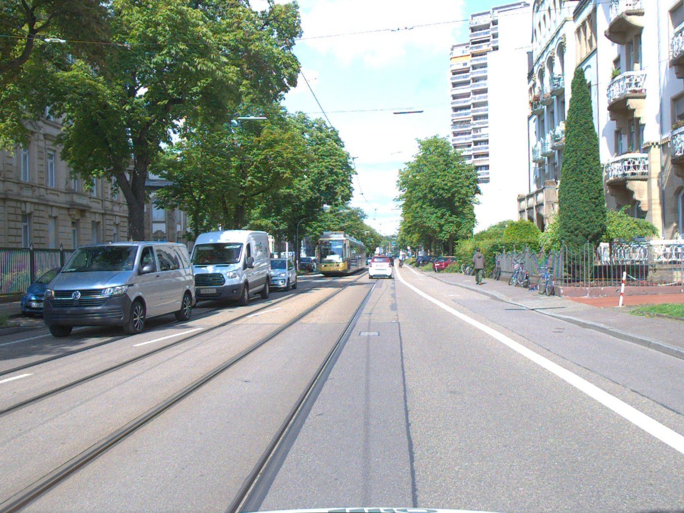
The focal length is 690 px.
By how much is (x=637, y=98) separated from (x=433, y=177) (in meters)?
41.5

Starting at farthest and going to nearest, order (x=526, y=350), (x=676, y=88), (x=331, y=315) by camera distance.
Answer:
(x=676, y=88) → (x=331, y=315) → (x=526, y=350)

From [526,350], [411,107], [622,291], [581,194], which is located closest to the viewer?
[526,350]

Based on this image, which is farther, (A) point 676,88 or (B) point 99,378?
(A) point 676,88

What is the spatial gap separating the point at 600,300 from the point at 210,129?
23.3m

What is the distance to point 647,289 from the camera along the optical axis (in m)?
22.0

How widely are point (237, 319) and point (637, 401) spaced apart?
38.7 ft

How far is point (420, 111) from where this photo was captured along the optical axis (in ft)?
128

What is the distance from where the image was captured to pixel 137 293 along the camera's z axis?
14.6 meters

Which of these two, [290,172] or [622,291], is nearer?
[622,291]

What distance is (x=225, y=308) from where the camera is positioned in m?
21.8

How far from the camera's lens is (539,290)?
996 inches

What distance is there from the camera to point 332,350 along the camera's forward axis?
441 inches

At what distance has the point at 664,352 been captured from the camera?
11.1 meters

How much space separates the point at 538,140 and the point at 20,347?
4524 cm

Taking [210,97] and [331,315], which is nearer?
[331,315]

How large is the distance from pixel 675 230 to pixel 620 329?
17.6 m

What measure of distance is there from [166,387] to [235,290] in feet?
44.7

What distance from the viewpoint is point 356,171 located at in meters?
78.8

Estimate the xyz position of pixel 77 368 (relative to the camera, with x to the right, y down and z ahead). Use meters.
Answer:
(-3.82, 1.53, 9.98)

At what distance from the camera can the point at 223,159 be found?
37.8 metres

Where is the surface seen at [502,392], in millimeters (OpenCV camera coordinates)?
(1803, 1450, 7746)

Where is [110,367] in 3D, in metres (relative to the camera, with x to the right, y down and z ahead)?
(-3.37, 1.53, 10.07)
